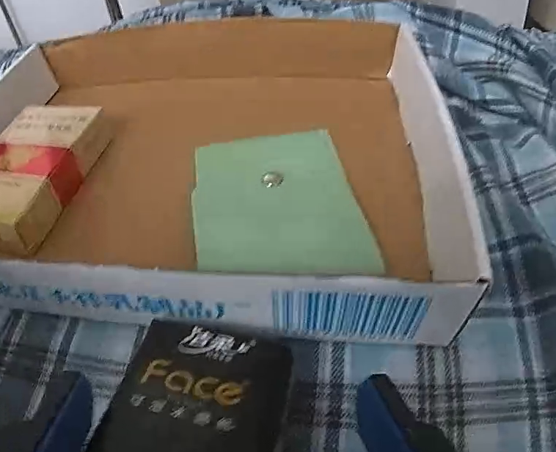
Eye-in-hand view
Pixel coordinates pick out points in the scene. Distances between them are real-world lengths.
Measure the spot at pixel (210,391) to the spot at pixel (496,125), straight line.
~21.3 cm

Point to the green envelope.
(281,212)

